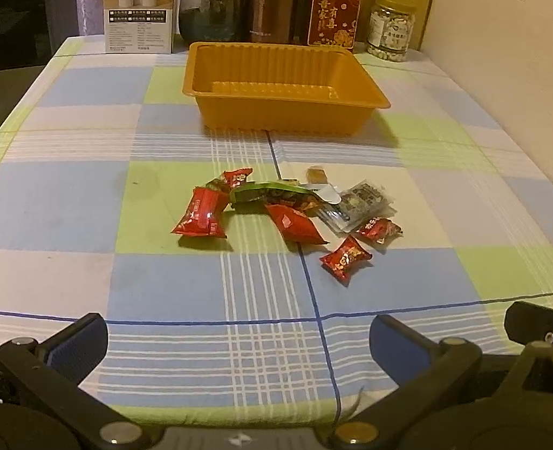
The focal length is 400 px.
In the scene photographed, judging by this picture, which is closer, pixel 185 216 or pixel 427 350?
pixel 427 350

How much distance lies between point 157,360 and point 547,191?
0.605m

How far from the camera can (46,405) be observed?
62 mm

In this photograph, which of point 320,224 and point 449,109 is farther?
point 449,109

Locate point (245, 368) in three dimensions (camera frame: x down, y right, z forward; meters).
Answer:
(0.108, -0.022, 0.290)

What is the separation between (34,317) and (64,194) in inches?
6.30

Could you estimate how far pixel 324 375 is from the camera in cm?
29.5

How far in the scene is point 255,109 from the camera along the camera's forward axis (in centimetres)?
49.9

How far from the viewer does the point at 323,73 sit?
65.6cm

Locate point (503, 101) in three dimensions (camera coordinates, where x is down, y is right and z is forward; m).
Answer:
(-0.234, 0.446, 0.669)

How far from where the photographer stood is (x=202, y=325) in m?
0.312

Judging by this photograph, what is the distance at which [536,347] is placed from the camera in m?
0.084

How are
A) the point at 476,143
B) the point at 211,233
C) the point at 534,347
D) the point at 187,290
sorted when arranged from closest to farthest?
the point at 534,347, the point at 187,290, the point at 211,233, the point at 476,143

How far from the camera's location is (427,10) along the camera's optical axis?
2.794 feet

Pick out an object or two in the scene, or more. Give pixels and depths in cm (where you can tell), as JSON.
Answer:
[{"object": "dark jar", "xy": [211, 5], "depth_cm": 67.7}, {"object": "red packet", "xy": [335, 13], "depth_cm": 74.5}, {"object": "clear jar", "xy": [393, 29]}, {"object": "white box", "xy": [141, 5], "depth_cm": 63.0}, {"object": "green packet", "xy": [272, 194], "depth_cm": 40.5}, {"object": "empty orange tray", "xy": [285, 86]}]

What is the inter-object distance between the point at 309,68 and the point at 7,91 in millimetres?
804

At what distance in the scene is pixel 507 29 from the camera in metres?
0.614

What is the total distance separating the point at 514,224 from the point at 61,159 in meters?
0.583
